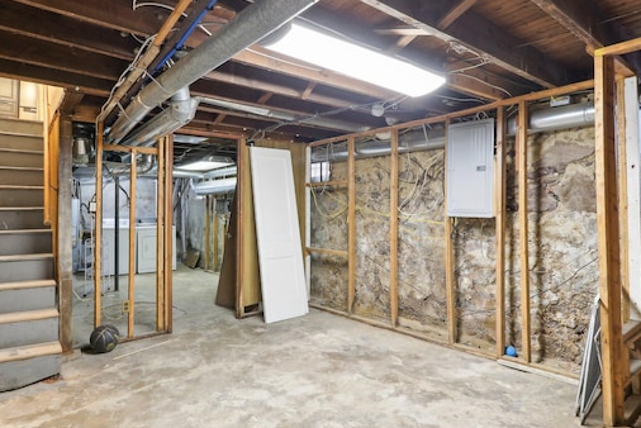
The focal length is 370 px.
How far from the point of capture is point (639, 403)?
2514mm

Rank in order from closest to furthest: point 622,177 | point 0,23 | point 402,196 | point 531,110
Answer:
point 0,23, point 622,177, point 531,110, point 402,196

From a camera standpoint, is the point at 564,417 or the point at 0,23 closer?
the point at 0,23

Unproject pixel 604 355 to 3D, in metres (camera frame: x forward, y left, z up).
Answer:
(2.29, -1.69, -0.85)

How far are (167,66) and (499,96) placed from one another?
264 cm

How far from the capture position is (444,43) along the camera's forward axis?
2.47 meters

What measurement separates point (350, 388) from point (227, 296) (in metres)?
2.77

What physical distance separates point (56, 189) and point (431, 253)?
12.3ft

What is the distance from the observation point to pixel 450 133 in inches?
142

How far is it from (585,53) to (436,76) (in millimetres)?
1139

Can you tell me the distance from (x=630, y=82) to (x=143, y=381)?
13.4ft

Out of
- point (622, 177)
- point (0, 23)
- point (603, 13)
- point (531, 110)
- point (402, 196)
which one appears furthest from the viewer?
point (402, 196)

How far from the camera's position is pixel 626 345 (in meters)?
2.40

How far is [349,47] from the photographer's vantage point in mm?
2137

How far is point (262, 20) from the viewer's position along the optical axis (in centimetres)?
145

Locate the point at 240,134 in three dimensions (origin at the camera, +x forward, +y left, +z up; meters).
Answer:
(4.48, 0.99, 0.97)

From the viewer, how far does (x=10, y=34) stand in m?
2.17

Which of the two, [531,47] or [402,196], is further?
[402,196]

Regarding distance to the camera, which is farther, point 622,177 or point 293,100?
point 293,100

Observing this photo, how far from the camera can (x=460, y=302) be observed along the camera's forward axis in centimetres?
371

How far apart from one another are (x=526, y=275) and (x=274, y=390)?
2248mm

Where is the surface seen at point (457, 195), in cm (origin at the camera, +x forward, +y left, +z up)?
(353, -128, 17)

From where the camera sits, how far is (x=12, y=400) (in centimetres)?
241
